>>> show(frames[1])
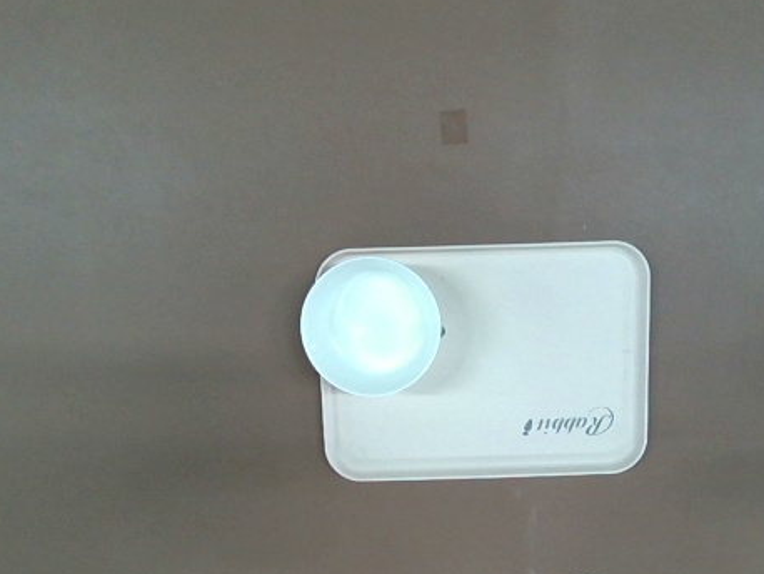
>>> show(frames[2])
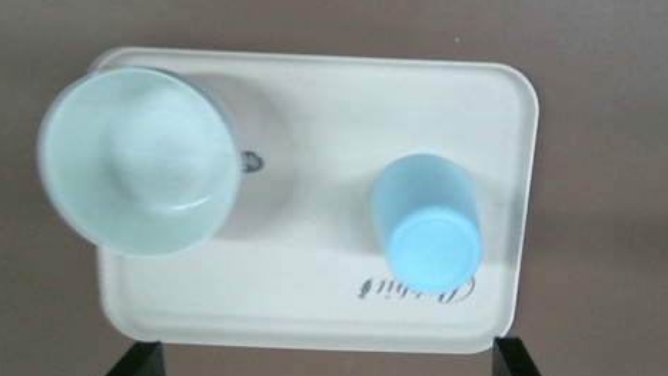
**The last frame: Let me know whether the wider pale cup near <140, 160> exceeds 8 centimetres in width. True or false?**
True.

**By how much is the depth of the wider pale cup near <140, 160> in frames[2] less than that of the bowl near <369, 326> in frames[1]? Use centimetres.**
21.2 centimetres.

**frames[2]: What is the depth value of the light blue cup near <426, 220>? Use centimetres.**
Approximately 31.8 centimetres.

